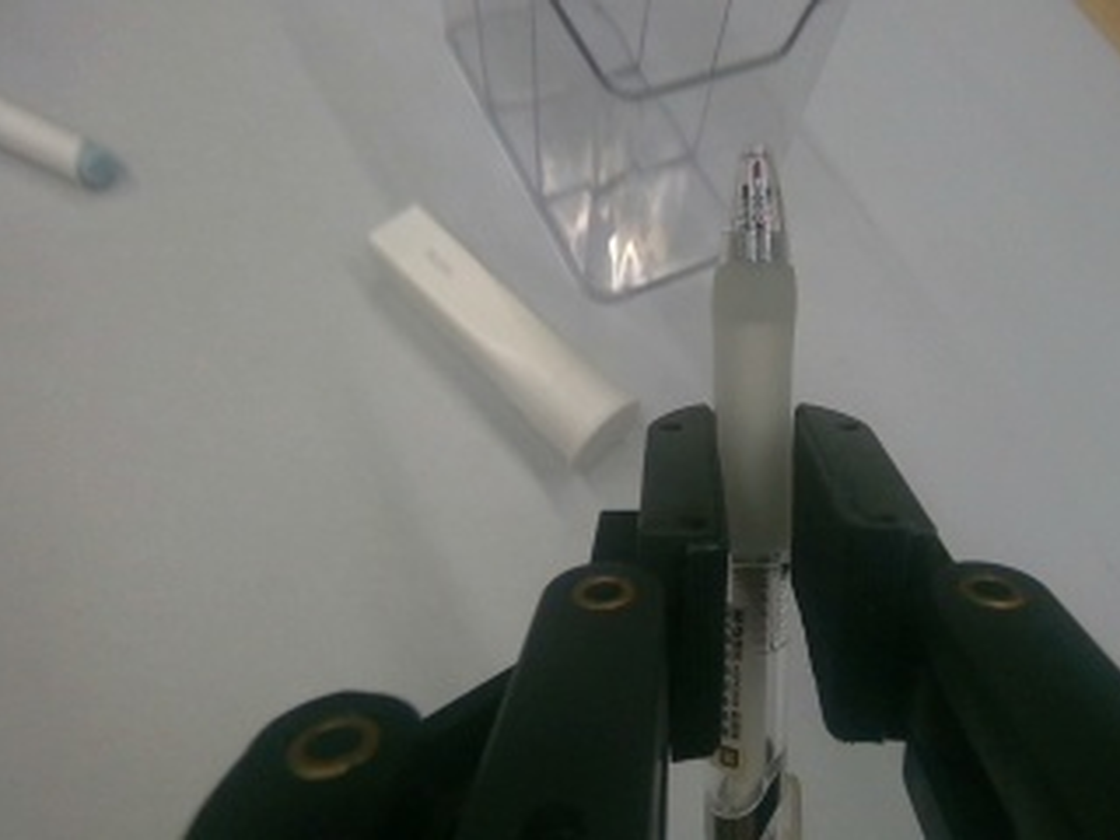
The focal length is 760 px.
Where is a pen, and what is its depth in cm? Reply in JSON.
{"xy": [750, 278], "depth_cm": 8.6}
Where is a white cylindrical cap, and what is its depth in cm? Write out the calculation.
Location: (572, 404)
Edges: (393, 221), (611, 439)
Span in the image = sqrt((611 - 393)**2 + (439 - 221)**2) = 308 px
True span ~ 8.8 cm
Distance = focal length * true span / span in the image = 760 * 8.8 / 308 = 21.7 cm
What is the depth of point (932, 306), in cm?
26.3
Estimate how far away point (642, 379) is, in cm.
23.3
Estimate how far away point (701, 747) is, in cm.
7.6
